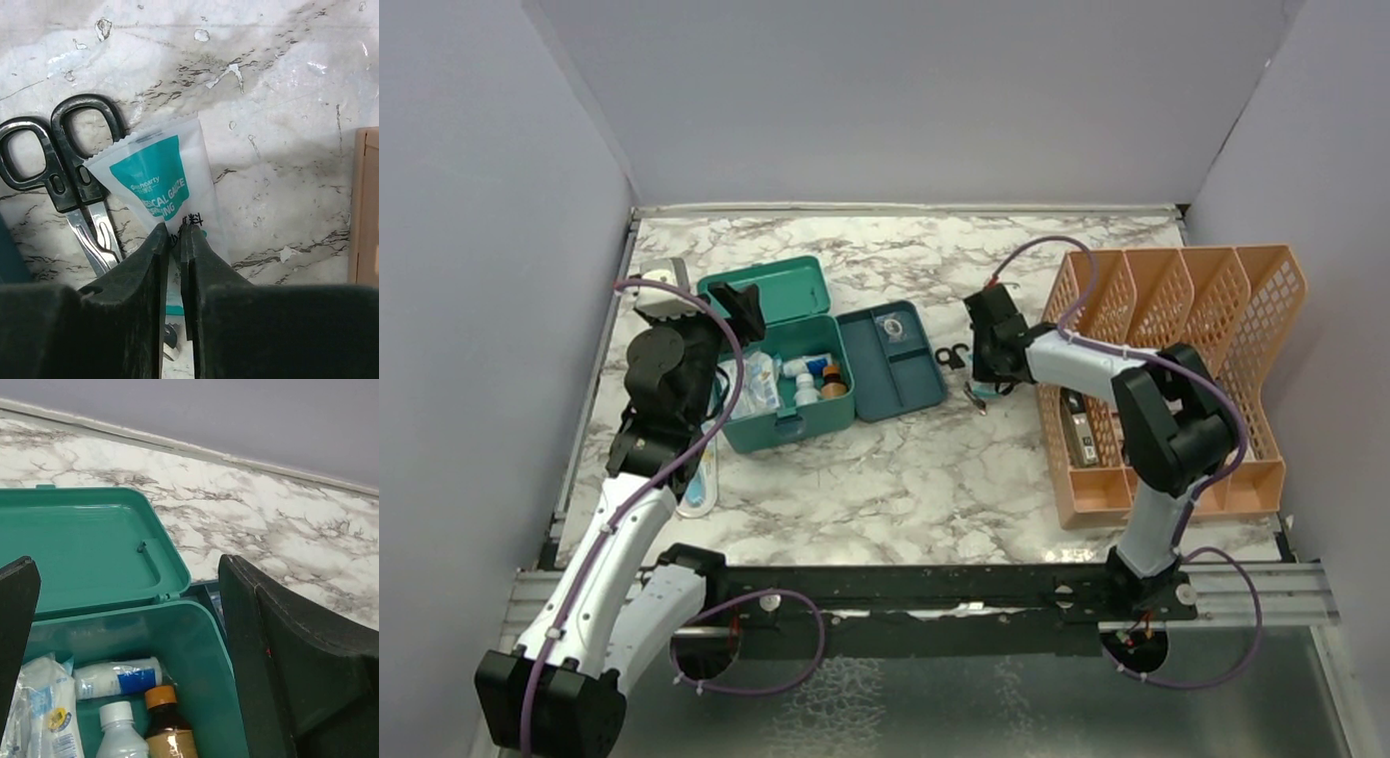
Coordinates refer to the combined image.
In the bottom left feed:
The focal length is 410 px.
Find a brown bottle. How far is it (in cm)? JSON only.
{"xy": [168, 727], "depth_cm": 35.6}
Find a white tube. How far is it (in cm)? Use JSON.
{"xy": [118, 678], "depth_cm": 38.0}
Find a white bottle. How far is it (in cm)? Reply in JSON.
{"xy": [119, 732], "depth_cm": 34.5}
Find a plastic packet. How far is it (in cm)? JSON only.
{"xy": [45, 717], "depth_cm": 30.0}
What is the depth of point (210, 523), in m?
0.593
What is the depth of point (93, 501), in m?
0.445
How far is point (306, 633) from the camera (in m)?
0.077
